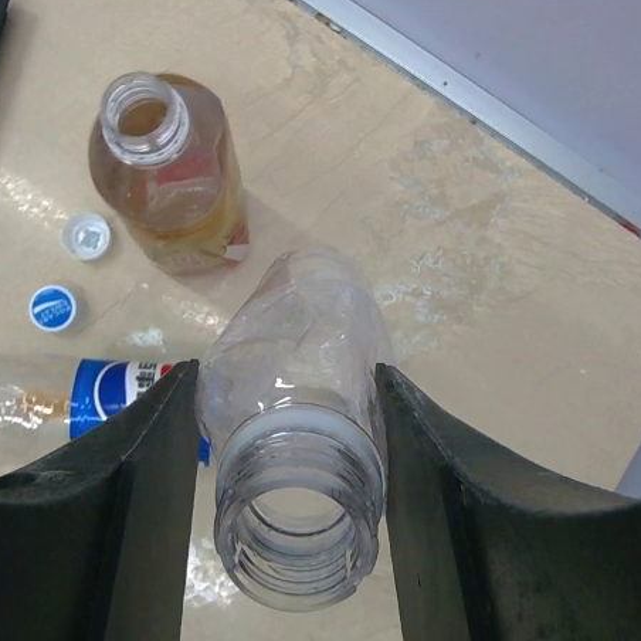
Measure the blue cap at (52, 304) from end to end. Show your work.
Physical size: about 2.8 cm
Edges: (52, 285), (52, 331)
Apparent size = 331 - 285 = 46 px
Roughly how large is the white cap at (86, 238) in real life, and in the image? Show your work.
Physical size: about 3.0 cm
Edges: (86, 213), (86, 260)
Apparent size = 260 - 213 = 47 px
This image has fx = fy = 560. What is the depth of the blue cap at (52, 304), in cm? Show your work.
Distance from the camera = focal length * physical size / apparent size = 560 * 2.8 / 46 = 34.1 cm
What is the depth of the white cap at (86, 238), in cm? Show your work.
Distance from the camera = focal length * physical size / apparent size = 560 * 3.0 / 47 = 35.7 cm
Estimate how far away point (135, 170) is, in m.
0.21
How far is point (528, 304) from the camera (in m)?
0.39
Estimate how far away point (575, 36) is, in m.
0.32
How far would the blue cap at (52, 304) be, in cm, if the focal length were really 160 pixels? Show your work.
Distance from the camera = focal length * physical size / apparent size = 160 * 2.8 / 46 = 9.7 cm
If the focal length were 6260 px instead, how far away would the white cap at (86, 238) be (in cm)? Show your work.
Distance from the camera = focal length * physical size / apparent size = 6260 * 3.0 / 47 = 399.6 cm
